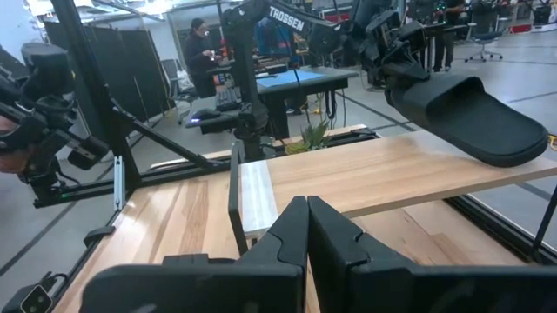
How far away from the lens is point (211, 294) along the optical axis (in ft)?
0.118

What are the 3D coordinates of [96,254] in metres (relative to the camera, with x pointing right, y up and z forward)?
(-0.373, -0.196, 0.569)

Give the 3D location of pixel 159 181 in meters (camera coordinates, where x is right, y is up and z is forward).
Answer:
(-0.356, -0.069, 0.838)

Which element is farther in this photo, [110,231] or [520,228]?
[110,231]

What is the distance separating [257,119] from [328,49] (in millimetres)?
277

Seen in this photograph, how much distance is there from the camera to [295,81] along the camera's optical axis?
1309 millimetres

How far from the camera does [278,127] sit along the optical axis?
127.6cm

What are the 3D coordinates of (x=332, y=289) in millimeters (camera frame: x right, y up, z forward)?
(13, -33, 71)

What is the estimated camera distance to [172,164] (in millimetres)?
923

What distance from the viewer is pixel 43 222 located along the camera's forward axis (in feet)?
8.196

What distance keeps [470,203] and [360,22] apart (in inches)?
15.57

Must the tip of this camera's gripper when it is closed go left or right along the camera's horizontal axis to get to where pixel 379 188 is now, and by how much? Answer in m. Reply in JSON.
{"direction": "right", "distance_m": 0.116}

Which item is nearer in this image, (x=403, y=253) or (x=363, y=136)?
(x=403, y=253)

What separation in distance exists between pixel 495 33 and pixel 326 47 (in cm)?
606.2

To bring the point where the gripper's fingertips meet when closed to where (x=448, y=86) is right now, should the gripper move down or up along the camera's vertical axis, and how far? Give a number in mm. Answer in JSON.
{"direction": "up", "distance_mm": 123}

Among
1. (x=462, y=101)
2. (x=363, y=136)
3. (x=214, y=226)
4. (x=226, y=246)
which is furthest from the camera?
(x=363, y=136)

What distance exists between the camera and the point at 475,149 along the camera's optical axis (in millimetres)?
363

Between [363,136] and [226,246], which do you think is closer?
[226,246]

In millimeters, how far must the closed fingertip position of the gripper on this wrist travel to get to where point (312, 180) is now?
298

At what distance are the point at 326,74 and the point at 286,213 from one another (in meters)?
1.359

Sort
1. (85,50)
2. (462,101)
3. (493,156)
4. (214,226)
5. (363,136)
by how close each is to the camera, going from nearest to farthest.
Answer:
(493,156)
(462,101)
(214,226)
(85,50)
(363,136)

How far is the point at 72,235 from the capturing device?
2.226 metres

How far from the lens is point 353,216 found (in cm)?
32.5

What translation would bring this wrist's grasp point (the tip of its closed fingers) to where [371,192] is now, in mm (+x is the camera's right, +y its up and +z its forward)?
(104, -25, 242)

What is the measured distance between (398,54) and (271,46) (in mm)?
853

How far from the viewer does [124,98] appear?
4119mm

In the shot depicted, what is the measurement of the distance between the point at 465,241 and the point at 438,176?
0.171m
